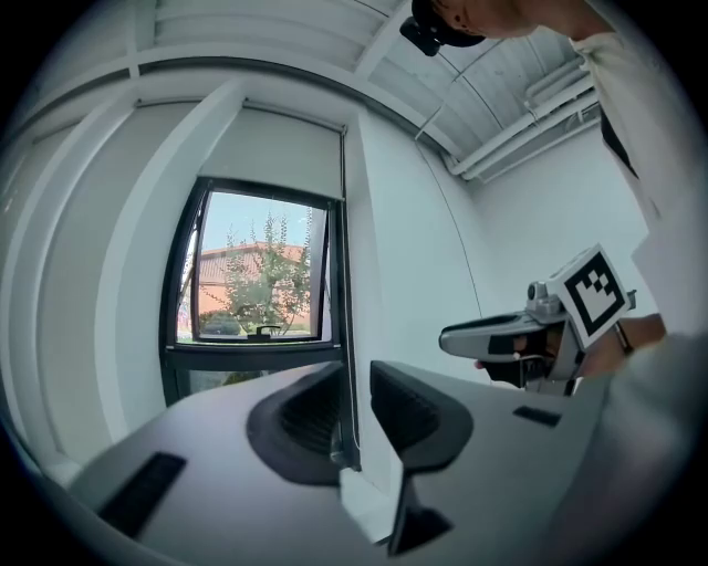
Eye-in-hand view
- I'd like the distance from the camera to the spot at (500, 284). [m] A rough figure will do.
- 1.25 m.
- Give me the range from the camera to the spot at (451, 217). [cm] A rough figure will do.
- 101 cm.
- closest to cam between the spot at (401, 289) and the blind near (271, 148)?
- The spot at (401, 289).
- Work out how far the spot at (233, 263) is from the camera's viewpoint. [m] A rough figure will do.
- 0.72 m.
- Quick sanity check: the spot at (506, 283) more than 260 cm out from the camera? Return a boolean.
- False
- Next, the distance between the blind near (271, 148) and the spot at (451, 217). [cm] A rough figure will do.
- 118 cm.
